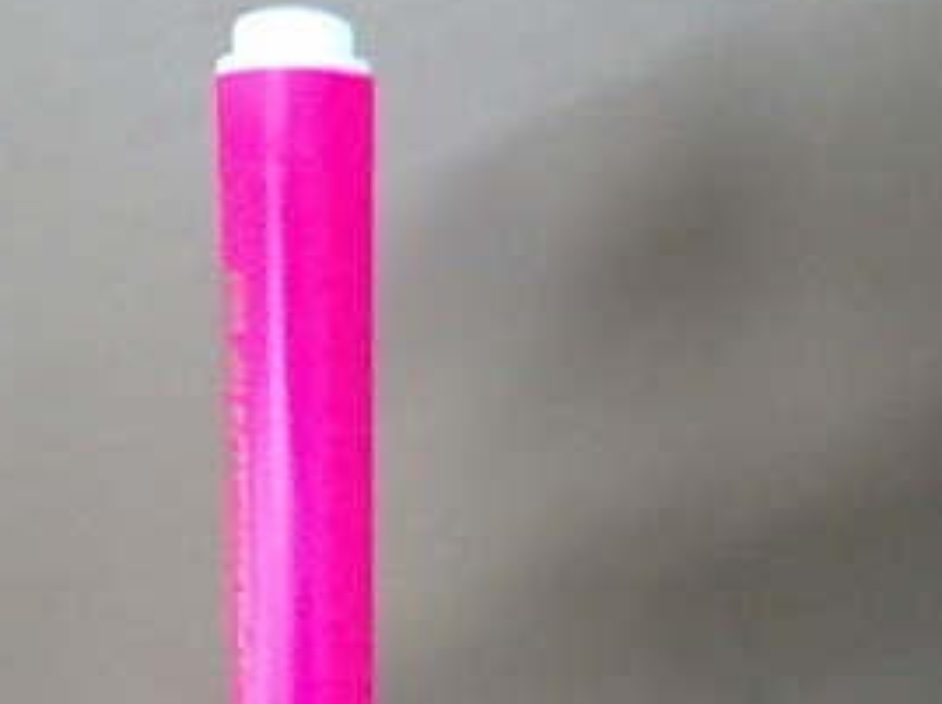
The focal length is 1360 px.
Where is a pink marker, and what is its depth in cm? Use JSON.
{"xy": [288, 78], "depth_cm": 13.1}
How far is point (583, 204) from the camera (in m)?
0.248
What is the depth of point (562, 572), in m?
0.272
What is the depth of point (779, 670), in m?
0.272
